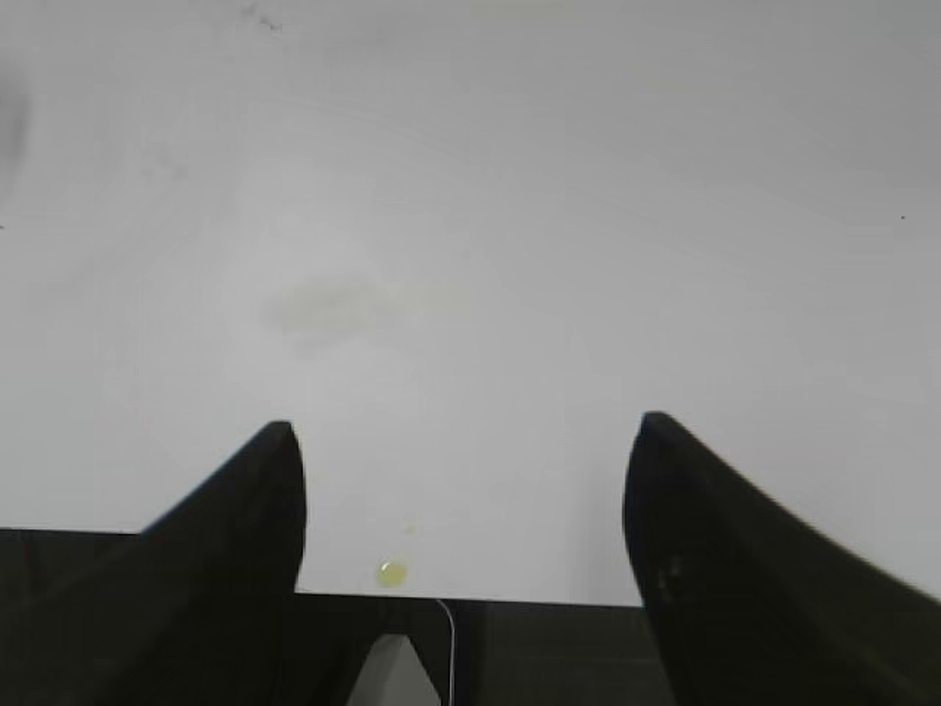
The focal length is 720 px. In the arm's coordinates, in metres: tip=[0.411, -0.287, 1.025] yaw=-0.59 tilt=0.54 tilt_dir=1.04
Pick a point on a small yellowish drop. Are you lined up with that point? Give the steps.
Small yellowish drop: at (390, 574)
Going straight down, the gripper lands at: (474, 430)
Gap right in the image ≈ -0.042 m
Gap up in the image ≈ -0.069 m
Image right, in the arm's axes = (cos(yaw), sin(yaw)) = (cos(-0.59), sin(-0.59)) = (0.831, -0.556)
Image up, in the arm's axes = (-sin(yaw), cos(yaw)) = (0.556, 0.831)
Move = gap right * image right + gap up * image up = -0.042 * (0.831, -0.556) + (-0.069) * (0.556, 0.831) = (-0.073, -0.034) m
Target = tip + move = (0.411, -0.287) + (-0.073, -0.034) = (0.338, -0.321) m
Distance to move = sqrt((-0.073)^2 + (-0.034)^2) = 0.081 m
Lined up (within 0.02 m)? 0.081 >= 0.02, so no
